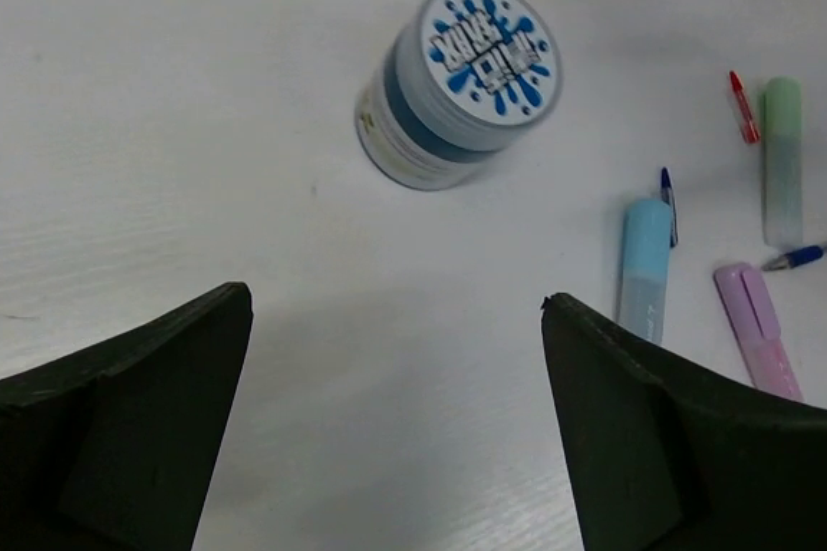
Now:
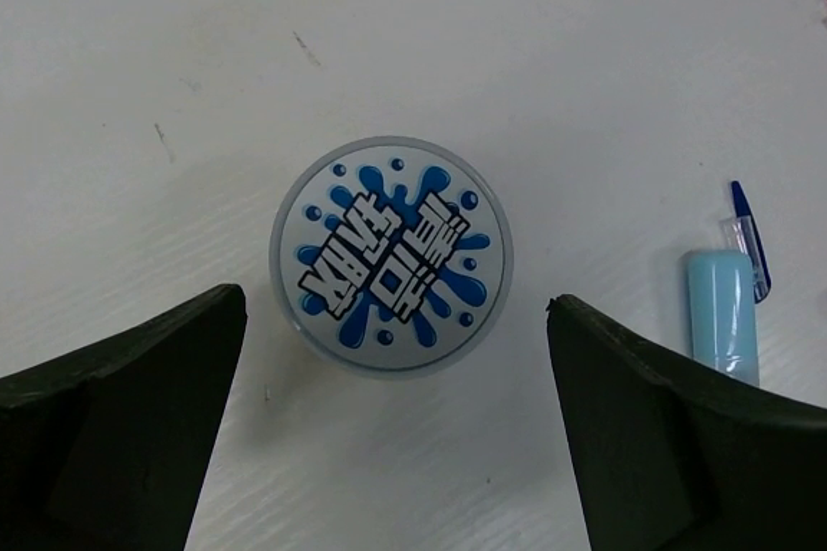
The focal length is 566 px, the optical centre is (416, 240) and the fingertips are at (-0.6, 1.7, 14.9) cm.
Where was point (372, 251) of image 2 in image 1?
[480, 45]
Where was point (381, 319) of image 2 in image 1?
[475, 85]
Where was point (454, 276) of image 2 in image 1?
[524, 83]
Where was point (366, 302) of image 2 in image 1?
[468, 71]
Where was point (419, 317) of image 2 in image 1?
[499, 96]
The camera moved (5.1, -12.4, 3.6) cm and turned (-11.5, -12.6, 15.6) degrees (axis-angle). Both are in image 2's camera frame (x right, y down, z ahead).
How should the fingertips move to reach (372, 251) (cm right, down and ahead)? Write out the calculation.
In image 1: (480, 45)
Lens distortion: small
With the camera's turn undone = (480, 45) rotated by (11.5, 12.6, -15.6) degrees = (542, -135)
Shift in y = -135 - 251 = -386 px
Pixels from centre = -135 - 240 = -375 px
Depth = (focal length · move down - pixels from centre · move ahead) / shift = (566 · (-12.4) - (-375) · 3.6) / (-386) = (-7018.4 - (-1350)) / (-386) = -5668.4 / (-386) = 14.7 cm
Right of the camera = (x - centre x) · depth / focal length = (372 - 416) · 14.7 / 566 = -1.1 cm
Down from the camera = (y - centre y) · depth / focal length = (251 - 240) · 14.7 / 566 = 0.3 cm
Offset = (right, down, depth) - fingertips = (-1.1, 0.3, 14.7) - (-0.6, 1.7, 14.9) = (-0.5, -1.4, -0.2) cm
Is that point where the fingertips would close? maybe
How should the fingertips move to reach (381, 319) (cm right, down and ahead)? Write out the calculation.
In image 1: (475, 85)
Lens distortion: small
With the camera's turn undone = (475, 85) rotated by (11.5, 12.6, -15.6) degrees = (548, -85)
Shift in y = -85 - 319 = -404 px
Pixels from centre = -85 - 240 = -325 px
Depth = (focal length · move down - pixels from centre · move ahead) / shift = (566 · (-12.4) - (-325) · 3.6) / (-404) = (-7018.4 - (-1170)) / (-404) = -5848.4 / (-404) = 14.5 cm
Right of the camera = (x - centre x) · depth / focal length = (381 - 416) · 14.5 / 566 = -0.9 cm
Down from the camera = (y - centre y) · depth / focal length = (319 - 240) · 14.5 / 566 = 2.0 cm
Offset = (right, down, depth) - fingertips = (-0.9, 2.0, 14.5) - (-0.6, 1.7, 14.9) = (-0.3, 0.3, -0.4) cm
Is that point where the fingertips would close? yes
